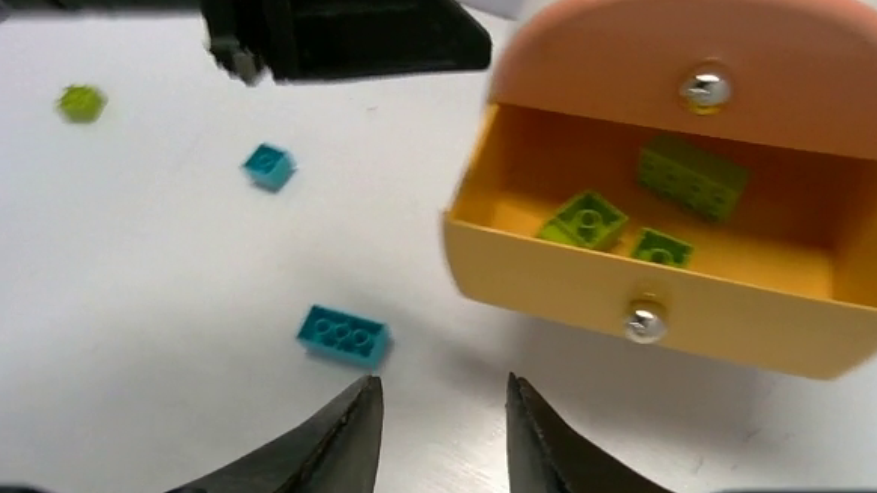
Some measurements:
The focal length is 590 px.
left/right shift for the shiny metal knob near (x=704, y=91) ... 0.11 m to the right
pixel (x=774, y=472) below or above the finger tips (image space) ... below
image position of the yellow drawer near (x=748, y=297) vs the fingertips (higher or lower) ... higher
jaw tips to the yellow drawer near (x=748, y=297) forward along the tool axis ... 0.10 m
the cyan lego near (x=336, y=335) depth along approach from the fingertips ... 0.20 m
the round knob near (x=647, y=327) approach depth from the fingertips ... 0.11 m
